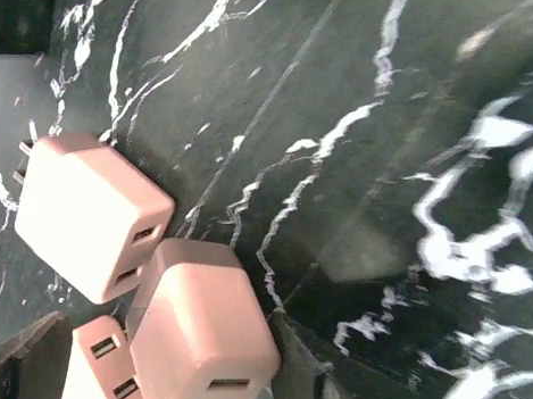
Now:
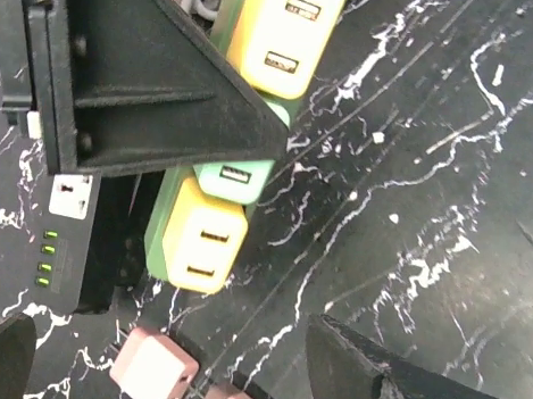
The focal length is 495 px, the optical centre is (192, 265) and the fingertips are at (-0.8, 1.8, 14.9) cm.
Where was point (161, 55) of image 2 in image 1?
out of view
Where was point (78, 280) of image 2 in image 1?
out of view
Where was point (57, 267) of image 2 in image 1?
out of view
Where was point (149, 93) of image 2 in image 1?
out of view
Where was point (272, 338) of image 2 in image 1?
[321, 138]
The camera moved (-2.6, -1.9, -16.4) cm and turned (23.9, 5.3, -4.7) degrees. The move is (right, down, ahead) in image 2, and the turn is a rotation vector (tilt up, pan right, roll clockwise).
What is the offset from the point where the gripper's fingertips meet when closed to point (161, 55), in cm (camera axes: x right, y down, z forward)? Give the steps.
Same point in image 1: out of view, so can't triangulate
Depth ≈ 15.8 cm
Right of the camera = (x − centre x) × depth / focal length = (161 − 192) × 15.8 / 495 = -1.0 cm
Down from the camera = (y − centre y) × depth / focal length = (55 − 265) × 15.8 / 495 = -6.7 cm
Offset = (right, down, depth) − fingertips = (-1.0, -6.7, 15.8) − (-0.8, 1.8, 14.9) = (-0.2, -8.5, 0.9) cm
Between the fingers? no
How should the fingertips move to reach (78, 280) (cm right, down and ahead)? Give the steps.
Same point in image 1: out of view, so can't triangulate
Depth ≈ 30.4 cm
Right of the camera = (x − centre x) × depth / focal length = (78 − 192) × 30.4 / 495 = -7.0 cm
Down from the camera = (y − centre y) × depth / focal length = (280 − 265) × 30.4 / 495 = 0.9 cm
Offset = (right, down, depth) − fingertips = (-7.0, 0.9, 30.4) − (-0.8, 1.8, 14.9) = (-6.2, -0.9, 15.5) cm
Between the fingers? no
